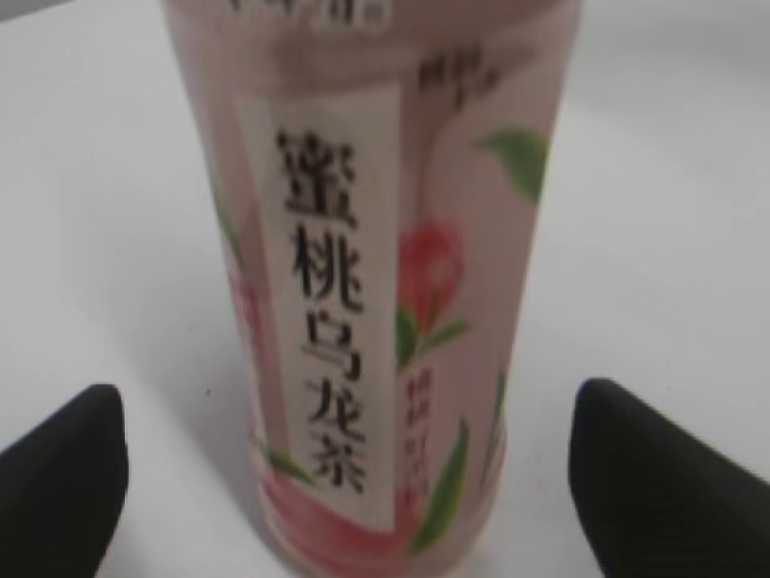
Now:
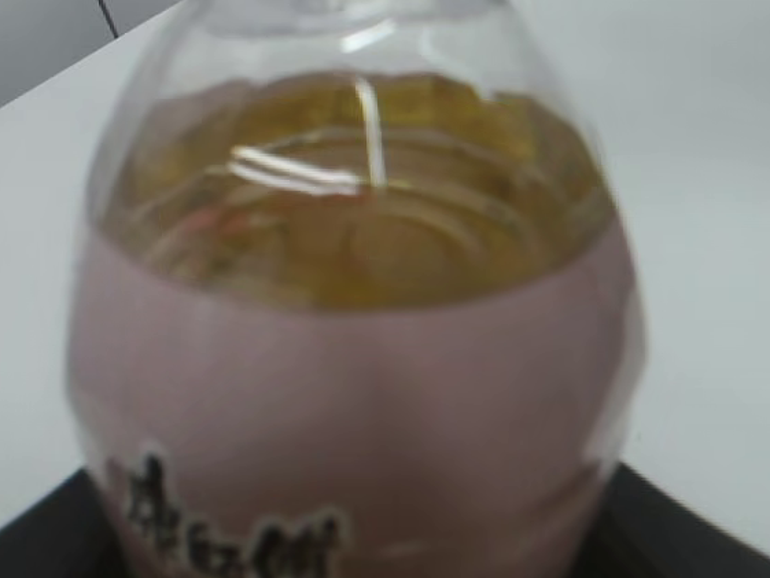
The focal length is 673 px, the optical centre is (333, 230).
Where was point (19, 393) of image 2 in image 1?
[62, 229]
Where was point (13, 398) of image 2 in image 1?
[54, 233]
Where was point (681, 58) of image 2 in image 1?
[759, 70]
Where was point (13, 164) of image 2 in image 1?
[89, 50]
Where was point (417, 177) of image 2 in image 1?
hidden
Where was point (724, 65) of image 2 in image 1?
out of view
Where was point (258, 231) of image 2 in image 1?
hidden
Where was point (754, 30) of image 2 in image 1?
out of view
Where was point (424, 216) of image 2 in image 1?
hidden
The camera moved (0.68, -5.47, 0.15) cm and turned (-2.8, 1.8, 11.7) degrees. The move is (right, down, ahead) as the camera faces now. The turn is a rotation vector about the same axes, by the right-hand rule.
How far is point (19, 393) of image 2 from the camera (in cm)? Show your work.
Same point in image 1: (62, 229)
Lens distortion: small
Corrected for the turn = (62, 229) rotated by (2.8, -1.8, -11.7) degrees = (40, 254)
Parallax in y = 254 - 393 = -139 px
Pixels from centre = 254 - 230 = 24 px
Depth = (focal length · move down - pixels from centre · move ahead) / parallax = (673 · (-5.47) - 24 · 0.15) / (-139) = (-3681.31 - 3.6) / (-139) = -3684.91 / (-139) = 26.5 cm
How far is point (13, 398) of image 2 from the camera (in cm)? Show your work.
Same point in image 1: (54, 233)
Lens distortion: small
Corrected for the turn = (54, 233) rotated by (2.8, -1.8, -11.7) degrees = (33, 260)
Parallax in y = 260 - 398 = -138 px
Pixels from centre = 260 - 230 = 30 px
Depth = (focal length · move down - pixels from centre · move ahead) / parallax = (673 · (-5.47) - 30 · 0.15) / (-138) = (-3681.31 - 4.5) / (-138) = -3685.81 / (-138) = 26.7 cm
